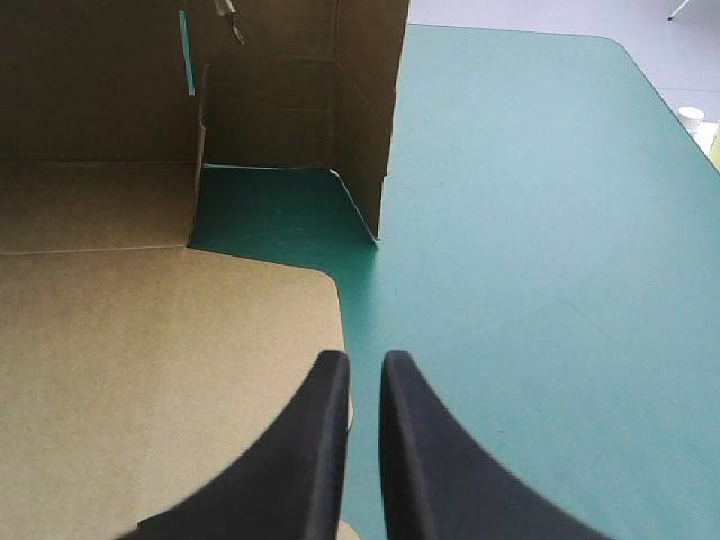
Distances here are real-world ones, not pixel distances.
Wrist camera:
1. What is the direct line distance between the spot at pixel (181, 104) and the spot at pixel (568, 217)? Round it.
Around 30 cm
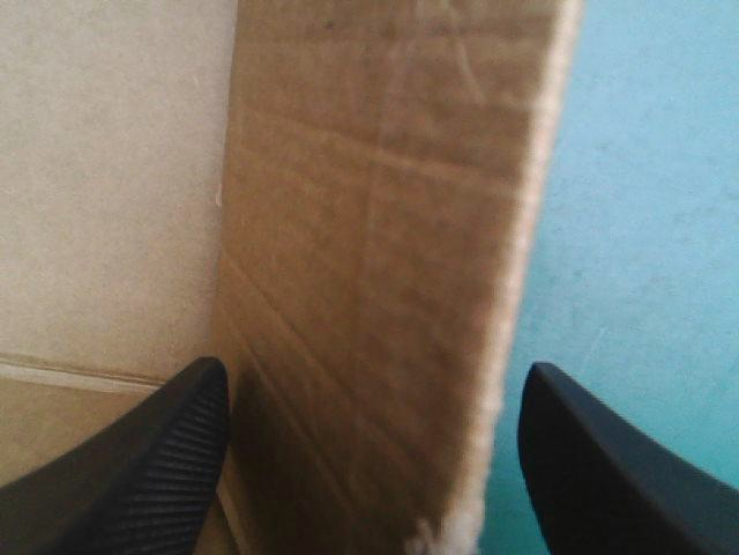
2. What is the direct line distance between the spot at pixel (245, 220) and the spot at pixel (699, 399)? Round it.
Around 14 cm
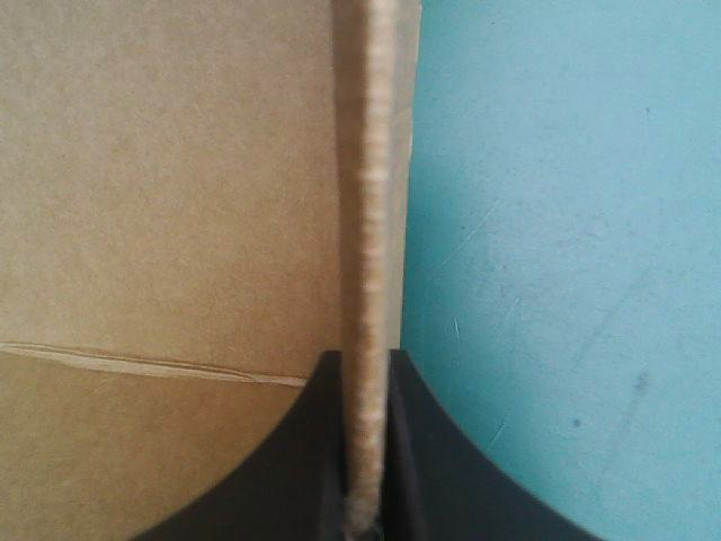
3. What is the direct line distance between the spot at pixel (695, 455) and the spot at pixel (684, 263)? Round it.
Around 10 cm
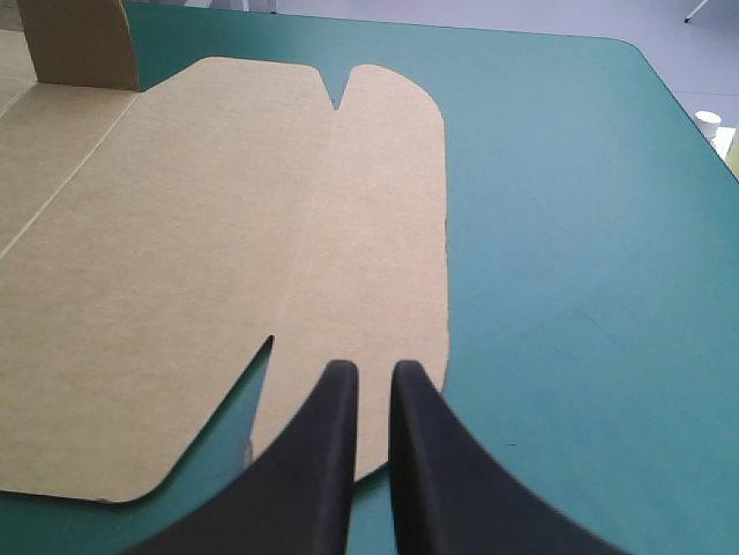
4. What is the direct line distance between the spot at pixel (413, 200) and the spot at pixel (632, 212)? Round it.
Around 17 cm
